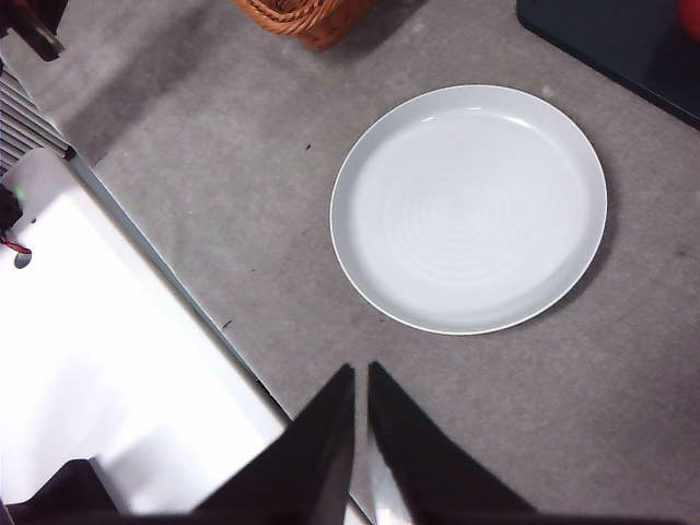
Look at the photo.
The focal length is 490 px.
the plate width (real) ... 18.5 centimetres.
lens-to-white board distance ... 38.9 centimetres.
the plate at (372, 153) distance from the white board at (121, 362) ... 25.5 centimetres.
